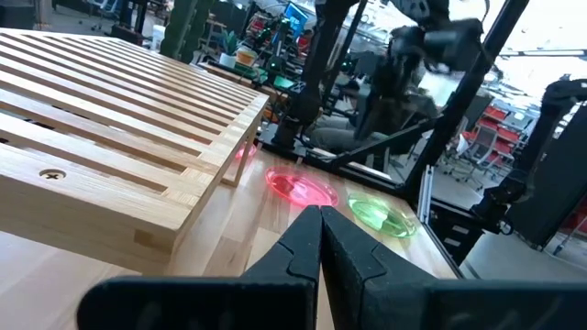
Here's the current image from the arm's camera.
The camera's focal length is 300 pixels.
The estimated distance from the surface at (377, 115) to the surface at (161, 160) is 17 in.
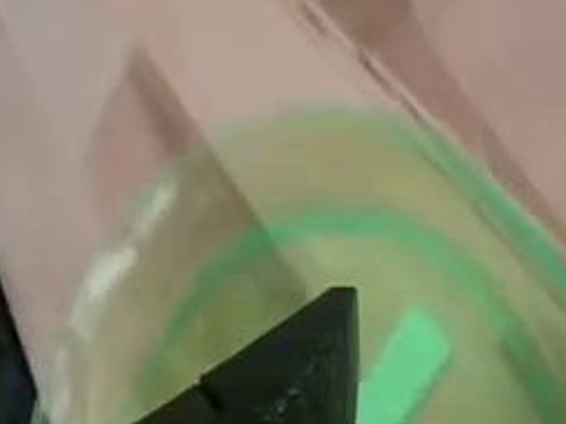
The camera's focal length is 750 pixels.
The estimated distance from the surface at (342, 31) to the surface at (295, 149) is 1 in.
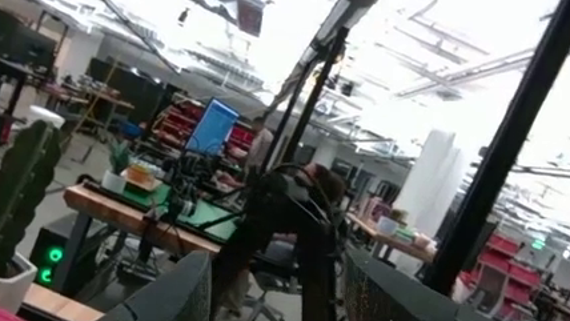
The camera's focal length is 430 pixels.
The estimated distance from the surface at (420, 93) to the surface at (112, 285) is 169 in.
